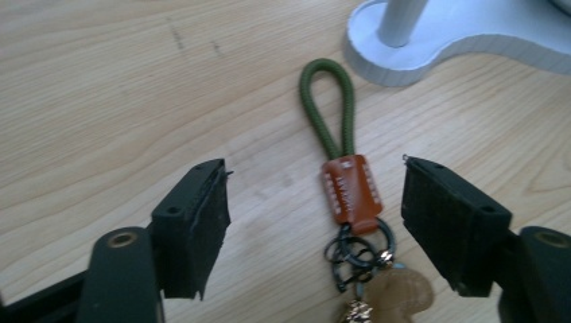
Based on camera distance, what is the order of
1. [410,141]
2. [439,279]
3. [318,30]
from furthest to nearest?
1. [318,30]
2. [410,141]
3. [439,279]

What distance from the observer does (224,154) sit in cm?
16.3

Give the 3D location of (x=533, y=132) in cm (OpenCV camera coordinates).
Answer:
(14.8, -1.7, 17.1)

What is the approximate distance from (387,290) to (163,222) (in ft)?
0.34

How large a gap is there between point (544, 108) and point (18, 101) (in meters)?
0.32

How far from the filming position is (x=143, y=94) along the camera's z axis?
17.5 centimetres

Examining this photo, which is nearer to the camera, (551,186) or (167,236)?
(167,236)

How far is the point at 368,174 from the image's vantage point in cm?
15.0

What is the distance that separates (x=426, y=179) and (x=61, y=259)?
16.8 cm

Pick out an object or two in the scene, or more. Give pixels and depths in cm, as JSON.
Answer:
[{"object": "tan charm", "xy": [395, 294], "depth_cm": 12.4}]

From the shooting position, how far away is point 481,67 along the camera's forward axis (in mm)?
187

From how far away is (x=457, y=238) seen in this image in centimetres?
7.4

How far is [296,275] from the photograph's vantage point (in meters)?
0.14

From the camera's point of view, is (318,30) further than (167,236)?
Yes

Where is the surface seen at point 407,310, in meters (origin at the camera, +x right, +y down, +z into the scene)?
(0.052, 0.063, 0.122)

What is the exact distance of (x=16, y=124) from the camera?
0.17 m

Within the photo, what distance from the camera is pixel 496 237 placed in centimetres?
6.8

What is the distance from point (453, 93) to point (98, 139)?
8.40 inches
